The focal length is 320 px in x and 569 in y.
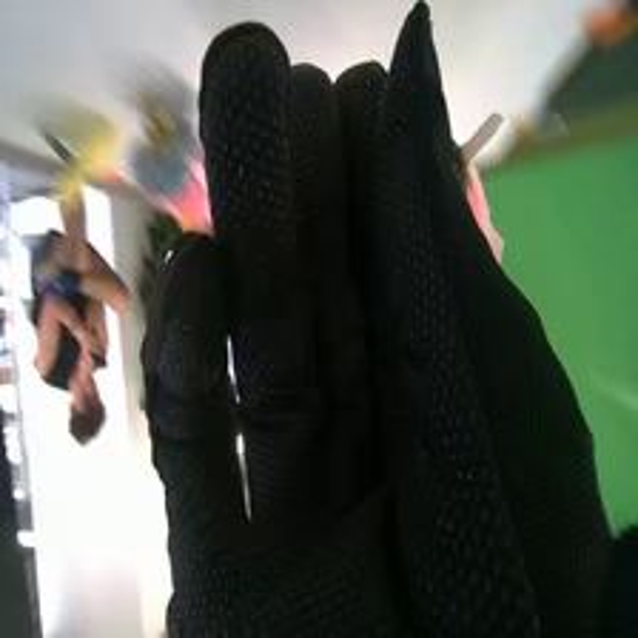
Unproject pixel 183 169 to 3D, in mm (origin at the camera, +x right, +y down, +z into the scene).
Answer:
(-73, -44, 168)

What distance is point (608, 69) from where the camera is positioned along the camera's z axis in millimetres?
191

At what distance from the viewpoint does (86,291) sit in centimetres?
208.5

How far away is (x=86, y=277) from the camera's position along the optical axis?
205.9 centimetres

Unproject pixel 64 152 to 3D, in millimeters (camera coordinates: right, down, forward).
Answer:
(-145, -52, 179)

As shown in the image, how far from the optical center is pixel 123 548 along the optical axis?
2.603 m

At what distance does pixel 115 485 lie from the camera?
2618 millimetres

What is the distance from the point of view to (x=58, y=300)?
200.4 cm

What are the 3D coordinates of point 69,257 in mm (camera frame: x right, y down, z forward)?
(-1549, -204, 1957)

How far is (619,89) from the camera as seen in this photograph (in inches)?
8.53

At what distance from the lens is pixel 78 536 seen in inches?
103.15

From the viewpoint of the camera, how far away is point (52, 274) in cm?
195.6
